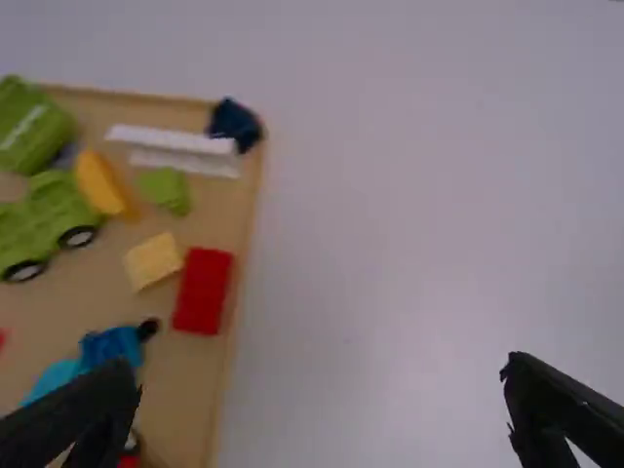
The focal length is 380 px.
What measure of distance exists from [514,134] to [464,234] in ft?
0.34

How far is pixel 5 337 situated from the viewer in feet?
0.99

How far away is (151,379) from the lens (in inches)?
11.49

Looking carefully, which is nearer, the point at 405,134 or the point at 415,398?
the point at 415,398

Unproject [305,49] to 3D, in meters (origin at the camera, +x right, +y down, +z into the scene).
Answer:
(-0.014, -0.177, 0.357)

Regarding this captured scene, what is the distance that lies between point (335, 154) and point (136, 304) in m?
0.21

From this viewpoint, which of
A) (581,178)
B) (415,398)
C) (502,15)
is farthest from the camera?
(502,15)

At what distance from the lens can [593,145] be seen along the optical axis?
1.072 ft

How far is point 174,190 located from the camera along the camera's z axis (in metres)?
0.29

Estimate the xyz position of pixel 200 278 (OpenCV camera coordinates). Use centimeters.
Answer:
(-9.1, 3.1, 28.7)

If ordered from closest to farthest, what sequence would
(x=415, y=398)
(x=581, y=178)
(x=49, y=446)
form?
(x=49, y=446) → (x=415, y=398) → (x=581, y=178)

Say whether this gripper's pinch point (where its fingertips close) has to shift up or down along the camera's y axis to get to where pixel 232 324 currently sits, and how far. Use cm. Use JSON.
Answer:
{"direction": "down", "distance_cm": 3.3}

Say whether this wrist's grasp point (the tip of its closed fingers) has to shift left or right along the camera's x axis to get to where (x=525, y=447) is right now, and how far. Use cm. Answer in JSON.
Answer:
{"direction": "right", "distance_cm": 4.6}

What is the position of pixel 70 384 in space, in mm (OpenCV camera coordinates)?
(-50, 29, 76)

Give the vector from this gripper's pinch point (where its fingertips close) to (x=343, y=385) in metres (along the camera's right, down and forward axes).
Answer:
(0.017, 0.079, 0.196)

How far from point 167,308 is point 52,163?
0.536ft

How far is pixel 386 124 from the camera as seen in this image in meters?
0.34

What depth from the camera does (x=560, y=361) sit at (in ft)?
0.95

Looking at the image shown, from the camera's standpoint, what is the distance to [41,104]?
0.30 meters

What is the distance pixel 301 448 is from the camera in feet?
0.92

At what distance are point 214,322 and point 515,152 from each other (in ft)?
0.94

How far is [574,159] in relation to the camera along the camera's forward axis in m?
0.33

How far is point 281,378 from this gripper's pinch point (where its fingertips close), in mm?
214

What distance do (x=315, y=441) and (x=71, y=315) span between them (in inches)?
8.56

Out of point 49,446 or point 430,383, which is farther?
point 430,383

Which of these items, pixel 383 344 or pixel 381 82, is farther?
pixel 381 82

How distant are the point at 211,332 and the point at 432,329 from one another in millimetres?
170
